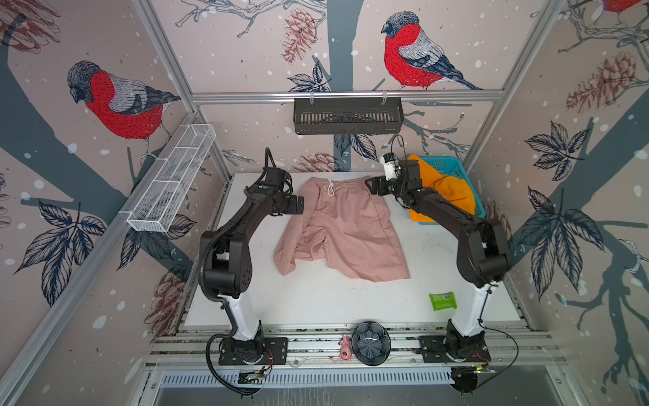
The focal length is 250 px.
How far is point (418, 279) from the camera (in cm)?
88.5
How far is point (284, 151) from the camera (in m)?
1.18
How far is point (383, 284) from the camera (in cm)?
88.1
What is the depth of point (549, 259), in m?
0.76
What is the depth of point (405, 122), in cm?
106.1
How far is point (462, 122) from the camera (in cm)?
105.2
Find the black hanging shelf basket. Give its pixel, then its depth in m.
(383, 115), 0.955 m
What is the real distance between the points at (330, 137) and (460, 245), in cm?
74.5
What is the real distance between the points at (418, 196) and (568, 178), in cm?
41.4
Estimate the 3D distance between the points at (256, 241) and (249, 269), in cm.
46.5
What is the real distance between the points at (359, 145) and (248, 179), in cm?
57.5
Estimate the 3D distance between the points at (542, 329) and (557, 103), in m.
0.71
